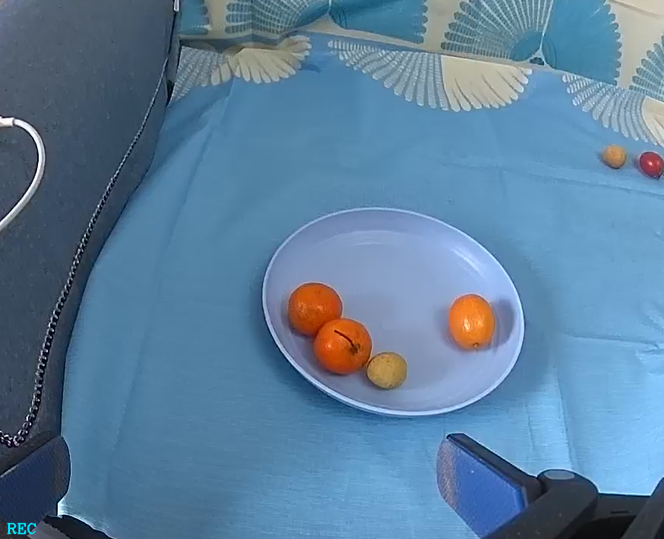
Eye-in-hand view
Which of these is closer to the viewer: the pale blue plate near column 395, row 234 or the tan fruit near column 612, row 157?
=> pale blue plate
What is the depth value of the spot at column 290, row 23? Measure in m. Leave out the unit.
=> 0.681
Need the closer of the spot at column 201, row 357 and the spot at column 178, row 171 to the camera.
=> spot at column 201, row 357
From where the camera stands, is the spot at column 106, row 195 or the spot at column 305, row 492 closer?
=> spot at column 305, row 492
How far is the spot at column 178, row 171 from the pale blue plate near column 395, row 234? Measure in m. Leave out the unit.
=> 0.207
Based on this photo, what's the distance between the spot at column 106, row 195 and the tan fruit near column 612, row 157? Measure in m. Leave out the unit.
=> 0.546
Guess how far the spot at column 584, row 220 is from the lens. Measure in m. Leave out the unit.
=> 0.533
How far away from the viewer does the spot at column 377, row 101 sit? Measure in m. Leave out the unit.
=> 0.637
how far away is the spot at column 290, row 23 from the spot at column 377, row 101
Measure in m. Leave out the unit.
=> 0.167
